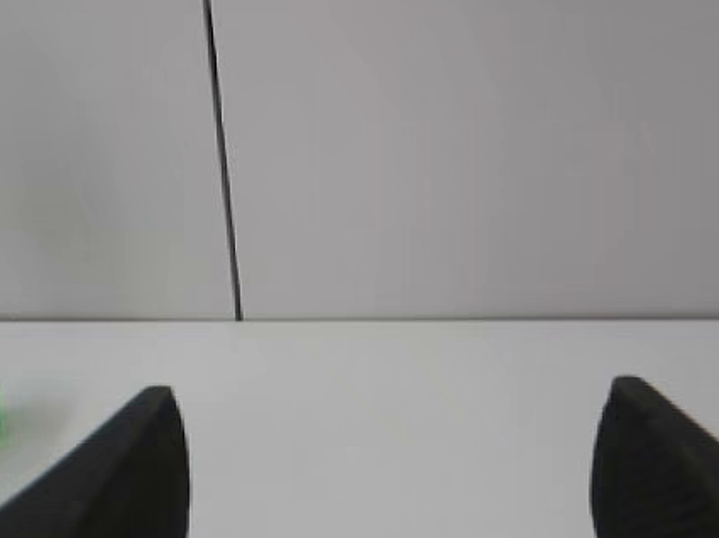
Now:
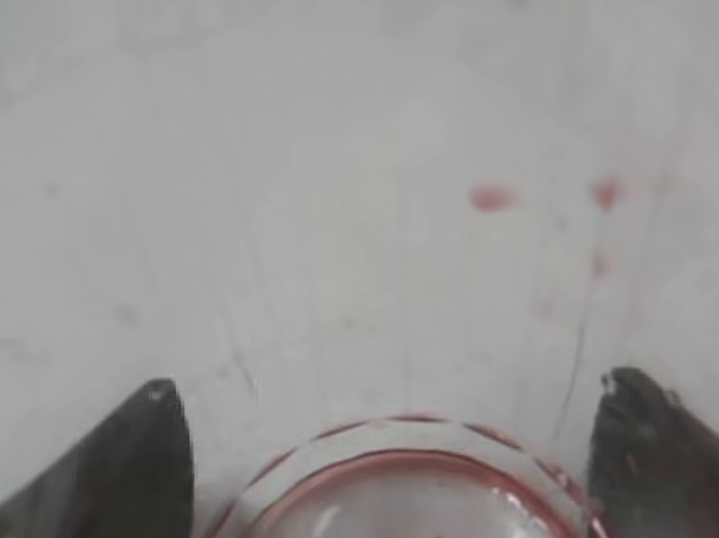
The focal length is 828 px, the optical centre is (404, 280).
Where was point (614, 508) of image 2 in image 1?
on the gripper
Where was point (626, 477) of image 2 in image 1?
on the gripper
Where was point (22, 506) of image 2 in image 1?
on the gripper
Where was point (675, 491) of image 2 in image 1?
on the gripper
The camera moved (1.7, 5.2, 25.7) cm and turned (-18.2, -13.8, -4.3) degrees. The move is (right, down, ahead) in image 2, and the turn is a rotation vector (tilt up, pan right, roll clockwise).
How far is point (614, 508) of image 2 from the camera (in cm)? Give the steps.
Match in image 1: it moves with the camera, so can't triangulate
Estimated depth ≈ 11.4 cm
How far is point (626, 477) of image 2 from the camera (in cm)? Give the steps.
Match in image 1: it moves with the camera, so can't triangulate
Estimated depth ≈ 11.0 cm
